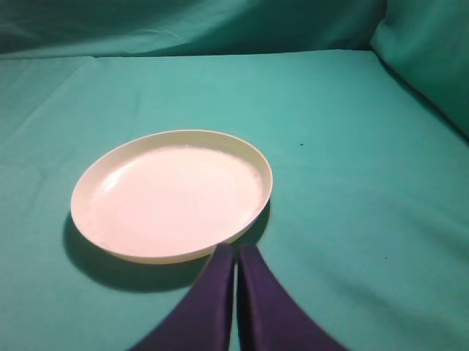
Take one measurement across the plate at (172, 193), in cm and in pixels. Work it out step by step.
True size ~ 17.9 cm
Edge pixels: (72, 217), (272, 177)
Size in pixels = sqrt((272 - 72)**2 + (217 - 177)**2) = 204 px
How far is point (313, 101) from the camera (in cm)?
50.4
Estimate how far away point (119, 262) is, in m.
0.286
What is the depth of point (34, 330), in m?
0.244
